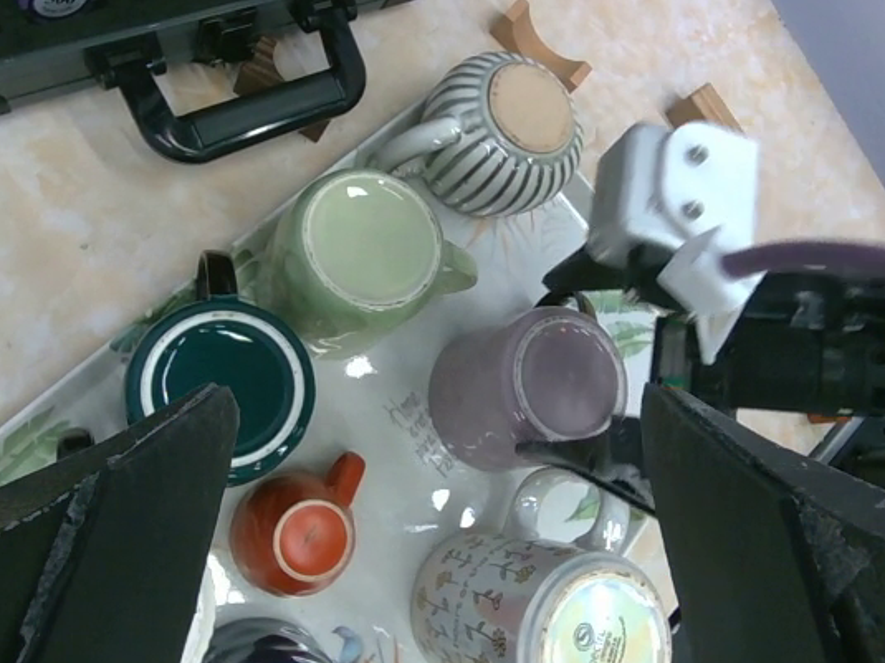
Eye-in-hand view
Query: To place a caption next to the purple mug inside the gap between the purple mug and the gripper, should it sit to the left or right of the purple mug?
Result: left
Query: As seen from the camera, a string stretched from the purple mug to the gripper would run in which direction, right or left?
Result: left
